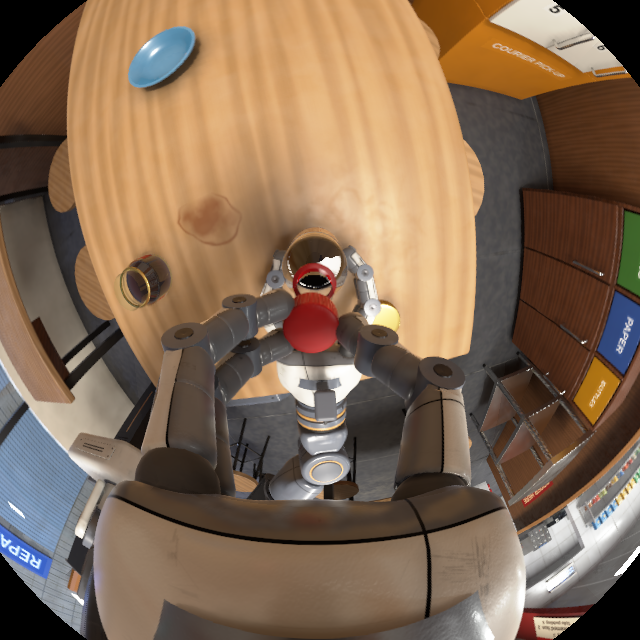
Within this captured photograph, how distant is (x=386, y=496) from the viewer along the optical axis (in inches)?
90.01

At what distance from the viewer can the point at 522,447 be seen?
1.04 meters

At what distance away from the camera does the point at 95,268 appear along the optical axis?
0.27 meters

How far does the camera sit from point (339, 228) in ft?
0.87

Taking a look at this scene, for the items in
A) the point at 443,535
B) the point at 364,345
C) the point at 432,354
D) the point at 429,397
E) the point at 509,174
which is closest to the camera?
the point at 443,535

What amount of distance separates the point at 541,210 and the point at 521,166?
300 millimetres

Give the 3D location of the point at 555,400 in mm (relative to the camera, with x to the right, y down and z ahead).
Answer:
(1373, 469, 844)

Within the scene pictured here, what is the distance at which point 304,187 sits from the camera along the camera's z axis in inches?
9.55

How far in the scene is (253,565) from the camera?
0.66 inches

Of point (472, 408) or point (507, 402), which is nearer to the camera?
point (507, 402)

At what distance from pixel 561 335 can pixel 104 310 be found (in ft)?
6.56

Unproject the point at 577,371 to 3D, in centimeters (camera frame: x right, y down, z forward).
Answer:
(121.0, 24.2, 62.6)

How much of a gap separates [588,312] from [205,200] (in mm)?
1325

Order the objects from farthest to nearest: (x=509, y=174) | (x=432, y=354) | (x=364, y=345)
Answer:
(x=509, y=174), (x=432, y=354), (x=364, y=345)

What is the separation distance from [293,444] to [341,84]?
1927 millimetres

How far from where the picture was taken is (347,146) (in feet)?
0.72

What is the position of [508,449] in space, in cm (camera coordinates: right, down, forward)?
(118.7, 81.6, 101.0)

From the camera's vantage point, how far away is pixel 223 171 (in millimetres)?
228

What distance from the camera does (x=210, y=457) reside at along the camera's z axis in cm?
4.3

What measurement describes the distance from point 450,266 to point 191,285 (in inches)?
14.00

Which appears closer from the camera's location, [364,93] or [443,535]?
[443,535]

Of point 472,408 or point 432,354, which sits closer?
point 432,354

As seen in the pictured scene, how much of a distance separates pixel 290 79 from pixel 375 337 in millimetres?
303
